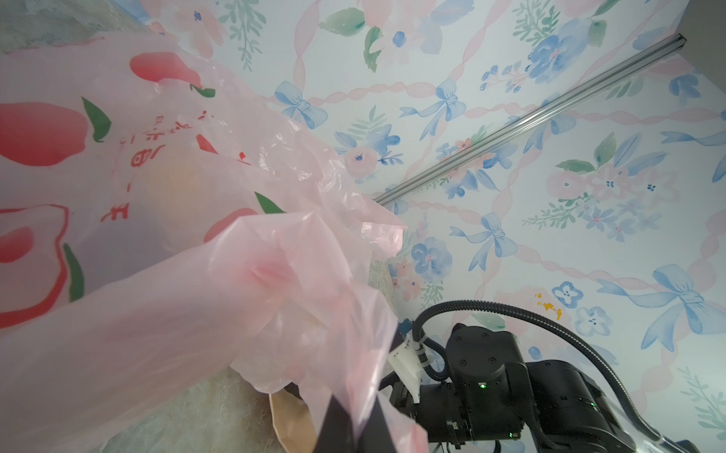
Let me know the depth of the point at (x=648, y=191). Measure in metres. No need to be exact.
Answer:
0.64 metres.
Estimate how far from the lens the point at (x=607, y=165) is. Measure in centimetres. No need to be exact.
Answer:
70 centimetres.
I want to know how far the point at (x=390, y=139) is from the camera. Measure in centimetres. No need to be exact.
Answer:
78 centimetres.
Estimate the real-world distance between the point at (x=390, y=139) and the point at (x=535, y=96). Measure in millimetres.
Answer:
448 millimetres.
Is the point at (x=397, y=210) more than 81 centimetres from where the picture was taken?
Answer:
Yes.
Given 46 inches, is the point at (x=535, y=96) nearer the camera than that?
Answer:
Yes.
